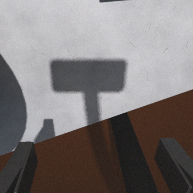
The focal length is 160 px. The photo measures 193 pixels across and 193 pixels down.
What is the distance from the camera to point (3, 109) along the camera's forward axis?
0.563ft

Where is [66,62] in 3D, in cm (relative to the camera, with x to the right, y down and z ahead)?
(-2.9, -3.2, 15.1)

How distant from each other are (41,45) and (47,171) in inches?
58.54

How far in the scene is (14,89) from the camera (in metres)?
0.161

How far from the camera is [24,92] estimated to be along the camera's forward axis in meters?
0.163

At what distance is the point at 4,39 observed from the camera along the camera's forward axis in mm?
136

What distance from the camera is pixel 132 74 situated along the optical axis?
16.1 centimetres

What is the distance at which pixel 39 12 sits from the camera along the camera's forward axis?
0.128m

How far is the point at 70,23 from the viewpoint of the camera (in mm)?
134

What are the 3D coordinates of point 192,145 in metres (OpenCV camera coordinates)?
(0.726, 0.369, 1.318)

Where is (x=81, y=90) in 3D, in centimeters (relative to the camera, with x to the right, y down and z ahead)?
(-1.6, -0.6, 16.6)

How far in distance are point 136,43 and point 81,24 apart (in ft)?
0.169

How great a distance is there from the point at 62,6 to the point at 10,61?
7.0 cm

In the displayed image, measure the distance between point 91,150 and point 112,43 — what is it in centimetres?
124.3

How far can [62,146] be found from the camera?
1260 millimetres

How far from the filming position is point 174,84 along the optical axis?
0.170 metres
